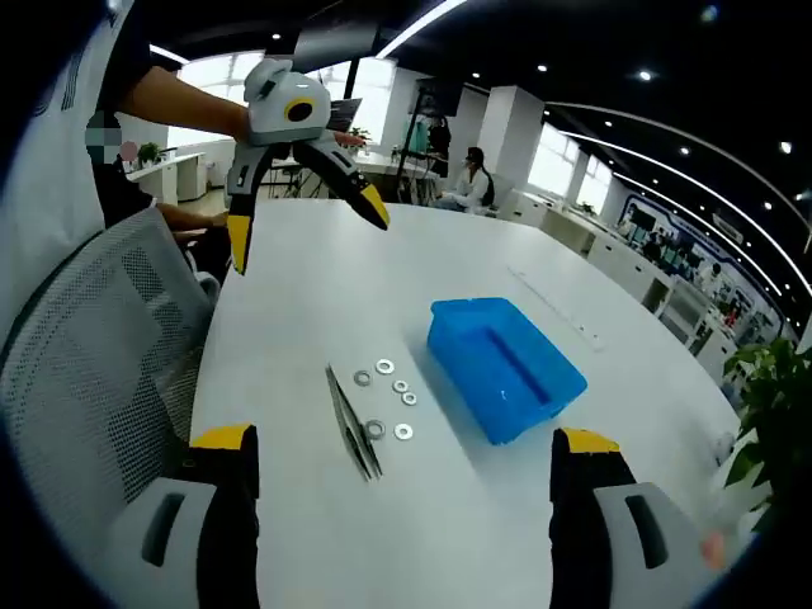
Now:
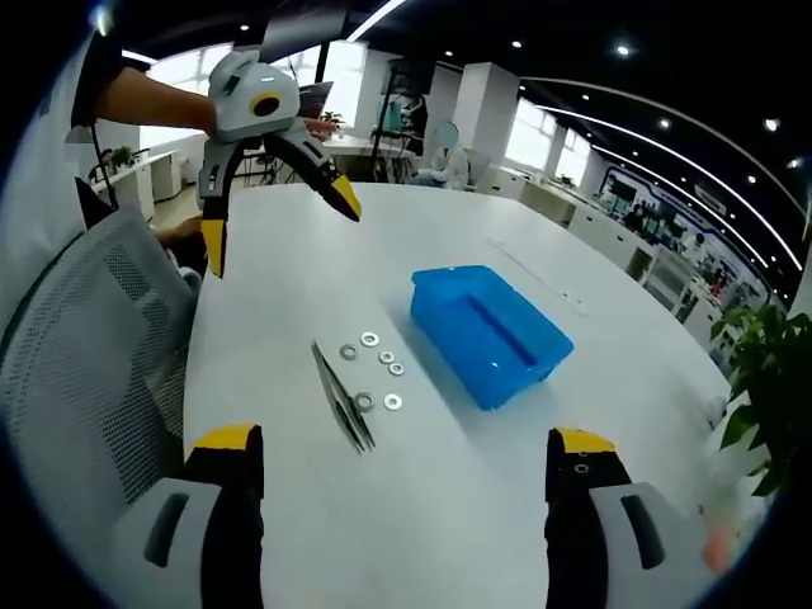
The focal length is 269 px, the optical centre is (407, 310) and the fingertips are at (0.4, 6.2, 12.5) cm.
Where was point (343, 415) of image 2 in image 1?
[352, 442]
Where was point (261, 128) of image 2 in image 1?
[293, 135]
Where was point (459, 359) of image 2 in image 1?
[473, 393]
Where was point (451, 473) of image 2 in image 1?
[456, 506]
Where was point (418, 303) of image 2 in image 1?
[435, 334]
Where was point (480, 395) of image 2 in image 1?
[491, 429]
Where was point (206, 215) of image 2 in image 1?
[232, 211]
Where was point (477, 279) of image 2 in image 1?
[496, 312]
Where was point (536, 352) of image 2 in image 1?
[549, 388]
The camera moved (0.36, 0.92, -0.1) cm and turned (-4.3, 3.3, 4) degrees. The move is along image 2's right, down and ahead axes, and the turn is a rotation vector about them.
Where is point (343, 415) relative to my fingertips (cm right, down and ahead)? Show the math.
Same point in image 1: (352, 442)
Lens distortion: small
Corrected for the turn = (352, 442) rotated by (4.3, -3.3, -4) degrees = (346, 423)
Shift in y = 423 - 415 = 8 px, too small to triangulate
Depth by eye ~ 20.4 cm
Right of the camera ~ -5.3 cm
Down from the camera ~ 8.6 cm
From the fingertips = (right, down, depth) - fingertips = (-5.3, 8.6, 20.4) - (0.4, 6.2, 12.5) = (-5.7, 2.4, 7.9) cm
Between the fingers? no
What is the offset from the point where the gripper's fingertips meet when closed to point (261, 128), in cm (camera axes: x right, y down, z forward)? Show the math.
Same point in image 1: (293, 135)
Lens distortion: too large to triangulate
Depth by eye ~ 17.5 cm
Right of the camera ~ -13.2 cm
Down from the camera ~ -16.5 cm
From the fingertips = (right, down, depth) - fingertips = (-13.2, -16.5, 17.5) - (0.4, 6.2, 12.5) = (-13.6, -22.7, 5.0) cm
Between the fingers? no
